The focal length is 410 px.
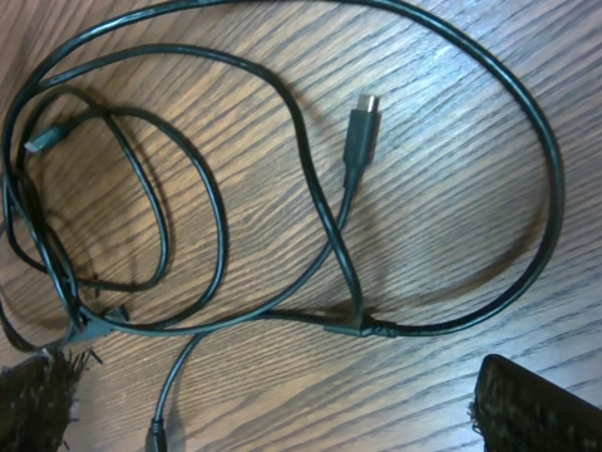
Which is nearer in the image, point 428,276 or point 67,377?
point 67,377

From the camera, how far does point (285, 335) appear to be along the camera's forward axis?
0.728 feet

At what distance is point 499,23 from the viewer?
153mm

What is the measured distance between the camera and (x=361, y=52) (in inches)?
6.82

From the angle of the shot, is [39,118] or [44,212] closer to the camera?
[39,118]

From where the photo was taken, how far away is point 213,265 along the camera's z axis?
0.23m

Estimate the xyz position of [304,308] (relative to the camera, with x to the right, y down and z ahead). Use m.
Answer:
(0.001, 0.043, 0.213)

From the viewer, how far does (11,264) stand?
0.31m

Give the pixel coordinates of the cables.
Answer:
(358, 322)

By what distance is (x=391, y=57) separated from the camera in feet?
0.56

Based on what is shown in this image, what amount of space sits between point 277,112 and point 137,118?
0.09 metres

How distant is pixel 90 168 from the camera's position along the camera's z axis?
0.25m

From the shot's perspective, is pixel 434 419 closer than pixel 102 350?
Yes

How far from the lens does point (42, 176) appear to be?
269mm

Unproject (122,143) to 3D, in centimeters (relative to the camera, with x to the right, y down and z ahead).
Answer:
(-10.3, -4.7, 22.8)

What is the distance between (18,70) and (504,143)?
0.29 meters

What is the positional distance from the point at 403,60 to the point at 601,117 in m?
0.07

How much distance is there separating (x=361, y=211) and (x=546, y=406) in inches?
4.81
